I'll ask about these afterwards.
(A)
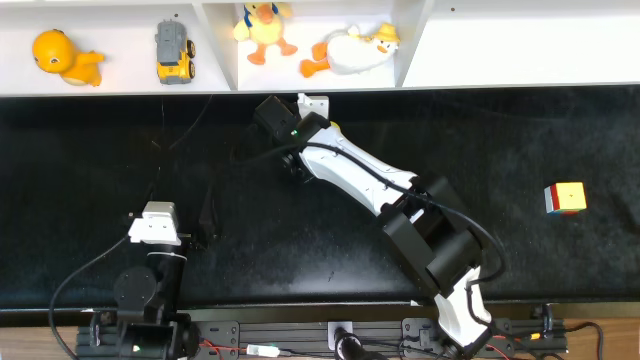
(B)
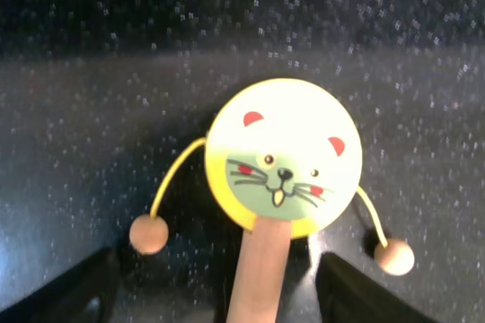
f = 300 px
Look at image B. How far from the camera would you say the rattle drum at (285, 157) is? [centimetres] 8.4
